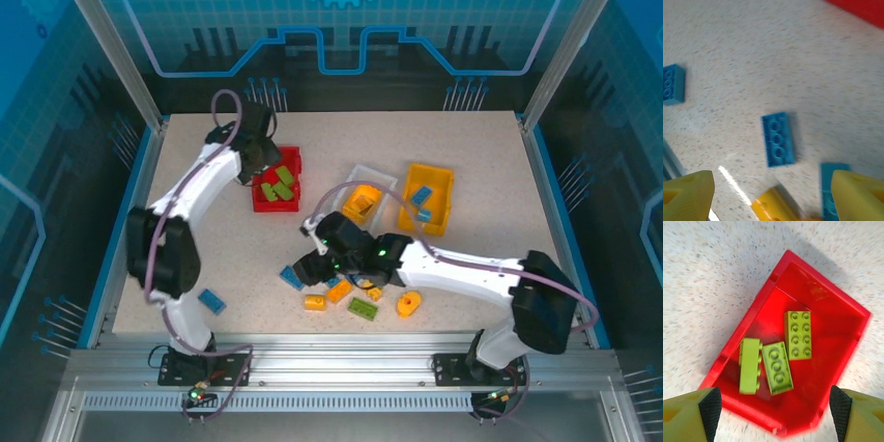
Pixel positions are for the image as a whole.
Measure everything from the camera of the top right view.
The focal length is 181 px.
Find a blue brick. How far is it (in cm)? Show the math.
Pixel: (778, 138)
Edges: (775, 113), (782, 165)
Size in the image = √((782 − 775)² + (165 − 113)²) = 52 px
Real size ≈ 6.3 cm
Depth = focal length × real size / size in the image = 181 × 6.3 / 52 = 21.9 cm
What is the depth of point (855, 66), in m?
0.235
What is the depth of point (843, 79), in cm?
23.5
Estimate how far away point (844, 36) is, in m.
0.251
